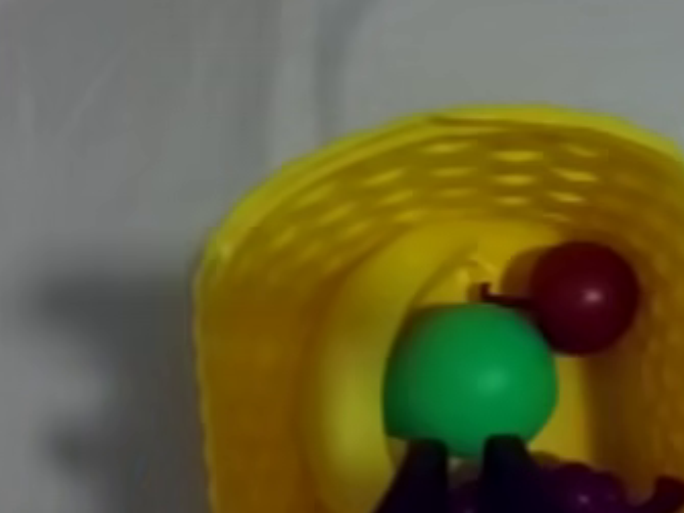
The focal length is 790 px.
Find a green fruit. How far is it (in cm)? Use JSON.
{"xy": [470, 385], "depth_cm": 30.6}
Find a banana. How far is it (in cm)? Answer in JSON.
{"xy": [384, 287], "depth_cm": 33.5}
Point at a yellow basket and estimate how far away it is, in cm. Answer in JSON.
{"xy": [548, 172], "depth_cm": 31.0}
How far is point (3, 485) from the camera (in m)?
0.378
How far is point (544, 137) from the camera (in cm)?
29.1
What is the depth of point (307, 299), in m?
0.326
